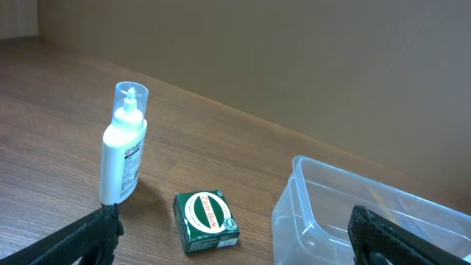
Swiping the white bottle at (125, 132) away from the gripper: left or right, from the camera's view?
Left.
Which direction, left or right, would the white bottle at (125, 132) travel in this view if relocated to the gripper's other side?
Right.
